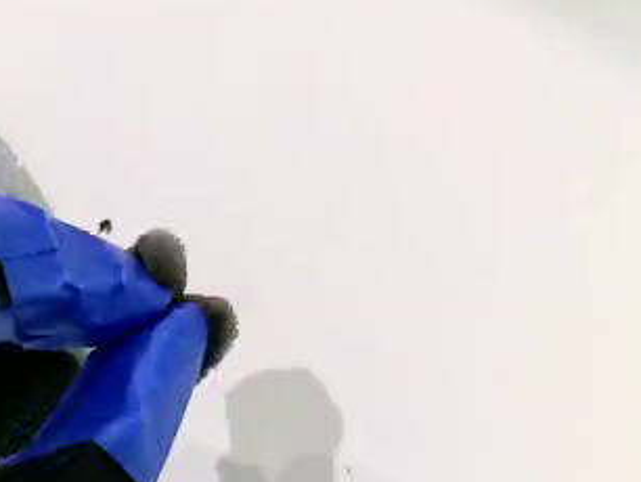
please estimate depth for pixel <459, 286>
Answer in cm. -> 15 cm
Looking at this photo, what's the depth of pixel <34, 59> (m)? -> 0.22 m
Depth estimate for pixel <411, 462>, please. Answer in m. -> 0.14 m
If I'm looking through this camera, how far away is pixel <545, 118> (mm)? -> 152 mm
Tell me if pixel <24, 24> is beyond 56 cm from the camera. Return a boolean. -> false
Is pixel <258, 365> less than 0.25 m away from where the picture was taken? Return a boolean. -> true
